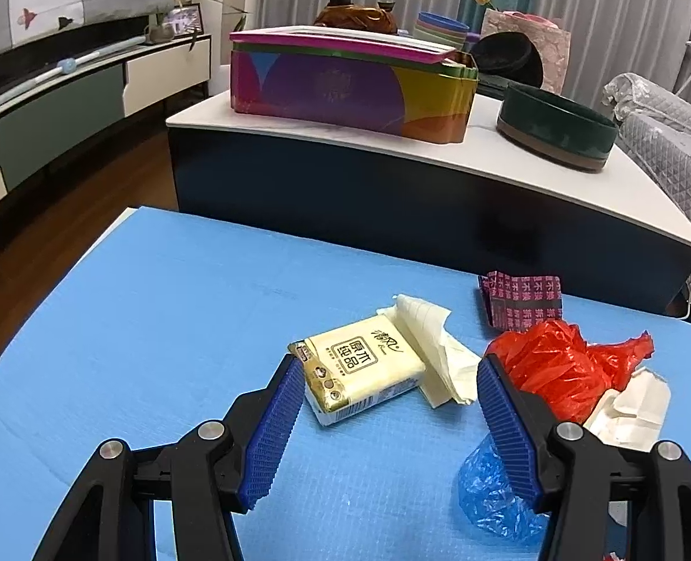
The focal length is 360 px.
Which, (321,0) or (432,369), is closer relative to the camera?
(432,369)

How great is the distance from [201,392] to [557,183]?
33.0 cm

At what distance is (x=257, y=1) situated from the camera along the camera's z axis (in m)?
1.528

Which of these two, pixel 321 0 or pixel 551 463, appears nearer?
pixel 551 463

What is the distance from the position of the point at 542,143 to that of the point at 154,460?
0.389 meters

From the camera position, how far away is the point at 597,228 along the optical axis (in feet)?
0.870

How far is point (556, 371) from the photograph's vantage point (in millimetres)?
175

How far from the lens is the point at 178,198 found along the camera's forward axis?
37.3cm

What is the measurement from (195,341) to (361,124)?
23.1 cm

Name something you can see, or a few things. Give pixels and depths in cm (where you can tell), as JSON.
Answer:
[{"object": "yellow tissue pack", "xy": [363, 374], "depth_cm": 21.2}, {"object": "counter", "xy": [157, 309], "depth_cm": 26.7}, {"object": "red plastic bag", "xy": [557, 368], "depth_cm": 17.6}, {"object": "crumpled film", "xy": [490, 497]}, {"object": "wrapper", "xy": [522, 298], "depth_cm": 27.9}]

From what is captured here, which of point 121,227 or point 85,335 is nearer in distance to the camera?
point 85,335

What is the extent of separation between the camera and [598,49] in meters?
1.332

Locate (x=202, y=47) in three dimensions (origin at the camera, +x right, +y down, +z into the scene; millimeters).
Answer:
(-697, -1043, 1316)

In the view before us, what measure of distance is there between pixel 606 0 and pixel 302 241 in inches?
86.95

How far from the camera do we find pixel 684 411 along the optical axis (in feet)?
0.662

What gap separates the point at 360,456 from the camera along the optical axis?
0.197 m

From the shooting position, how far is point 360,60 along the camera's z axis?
265 millimetres

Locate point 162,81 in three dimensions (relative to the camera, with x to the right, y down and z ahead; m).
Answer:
(-0.782, -0.796, 1.188)
